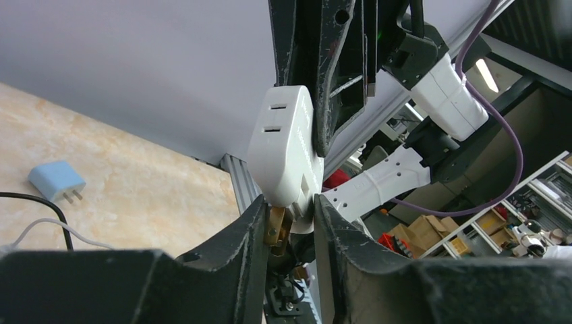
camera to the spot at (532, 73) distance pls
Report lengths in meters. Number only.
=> 3.424
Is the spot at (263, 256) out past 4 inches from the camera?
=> yes
